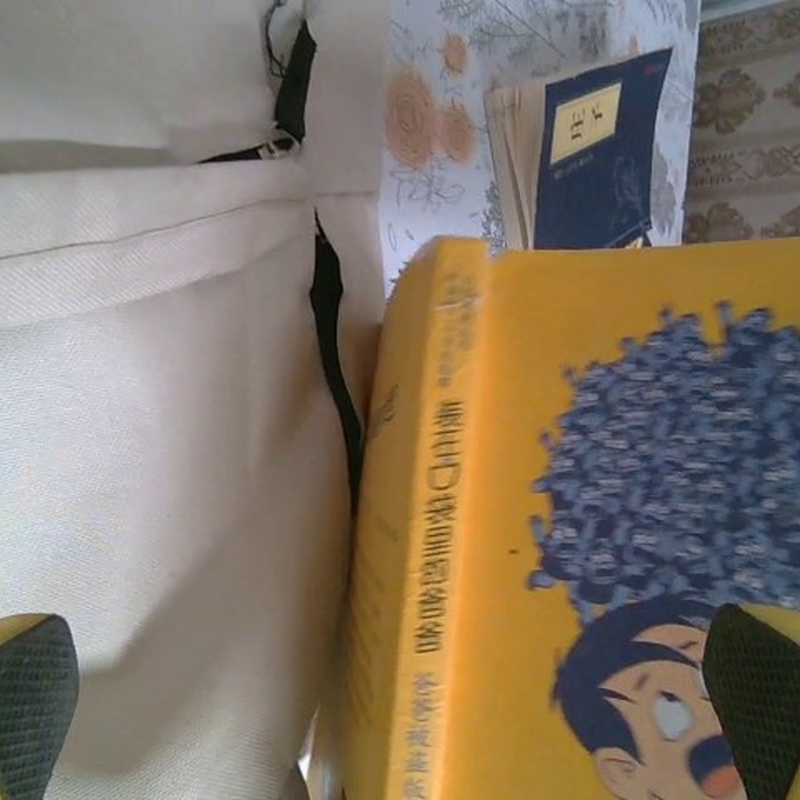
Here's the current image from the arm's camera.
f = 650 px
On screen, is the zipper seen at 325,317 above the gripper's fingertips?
yes
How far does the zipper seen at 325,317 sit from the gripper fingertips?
0.174 metres
